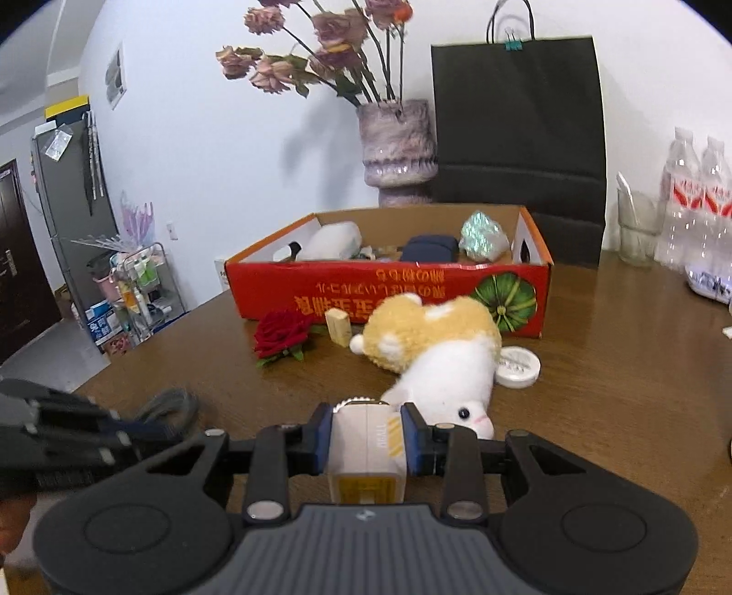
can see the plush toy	Y
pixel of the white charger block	column 366, row 451
